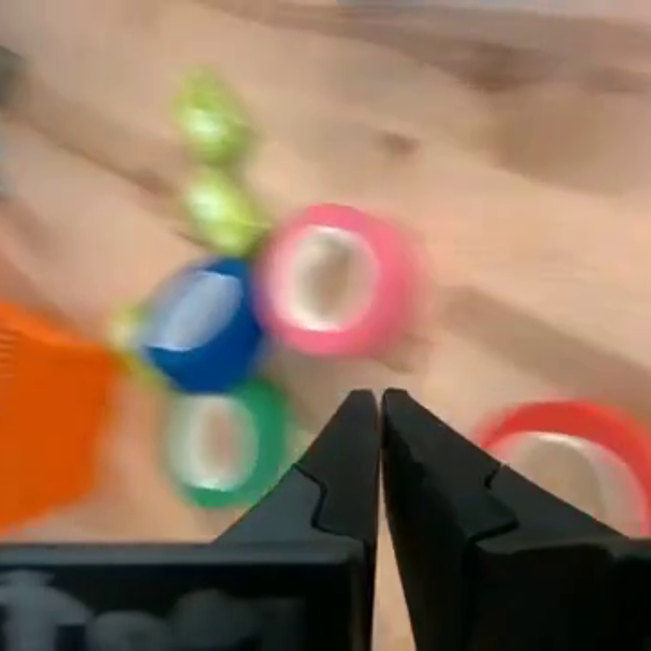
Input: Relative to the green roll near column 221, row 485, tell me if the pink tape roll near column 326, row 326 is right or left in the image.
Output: right
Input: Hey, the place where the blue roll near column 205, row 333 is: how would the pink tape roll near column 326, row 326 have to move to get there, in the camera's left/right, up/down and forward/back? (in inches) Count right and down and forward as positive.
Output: [-2.0, 0.1, -0.2]
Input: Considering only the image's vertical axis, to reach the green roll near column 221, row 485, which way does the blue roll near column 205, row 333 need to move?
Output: down
